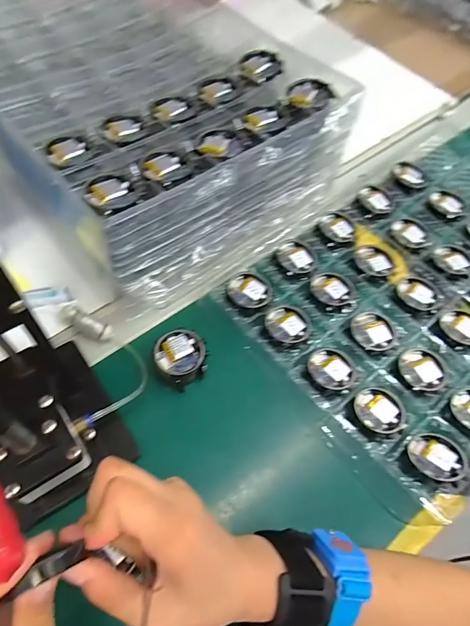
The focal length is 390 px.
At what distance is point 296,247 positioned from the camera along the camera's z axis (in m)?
0.465

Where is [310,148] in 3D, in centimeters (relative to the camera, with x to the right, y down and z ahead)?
(6.8, -15.1, 40.0)

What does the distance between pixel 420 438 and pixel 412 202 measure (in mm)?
297

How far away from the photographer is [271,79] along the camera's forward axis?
44.3 cm

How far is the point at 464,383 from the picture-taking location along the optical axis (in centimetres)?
39.7

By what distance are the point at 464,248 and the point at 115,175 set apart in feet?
1.305

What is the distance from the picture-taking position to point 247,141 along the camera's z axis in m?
0.383

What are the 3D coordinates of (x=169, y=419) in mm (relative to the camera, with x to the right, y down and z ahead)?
(-67, 110, 378)

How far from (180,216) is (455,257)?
1.087 feet

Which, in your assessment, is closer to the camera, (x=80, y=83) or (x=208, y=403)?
(x=208, y=403)

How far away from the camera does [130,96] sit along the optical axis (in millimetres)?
423

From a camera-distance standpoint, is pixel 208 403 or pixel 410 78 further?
pixel 410 78

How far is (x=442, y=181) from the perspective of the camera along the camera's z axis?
554 mm

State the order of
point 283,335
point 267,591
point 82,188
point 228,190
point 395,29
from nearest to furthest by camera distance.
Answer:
point 267,591 → point 82,188 → point 228,190 → point 283,335 → point 395,29

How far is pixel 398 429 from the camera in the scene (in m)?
0.361

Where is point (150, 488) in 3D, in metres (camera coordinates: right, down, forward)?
(-0.044, 0.092, 0.189)

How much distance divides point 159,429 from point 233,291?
161mm

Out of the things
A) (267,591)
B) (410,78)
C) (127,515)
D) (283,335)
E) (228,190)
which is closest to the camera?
(127,515)

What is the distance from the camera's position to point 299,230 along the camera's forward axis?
1.566 ft

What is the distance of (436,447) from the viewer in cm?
35.4

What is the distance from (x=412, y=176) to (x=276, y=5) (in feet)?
1.413

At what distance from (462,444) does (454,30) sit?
27.87 inches

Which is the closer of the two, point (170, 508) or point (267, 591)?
point (170, 508)
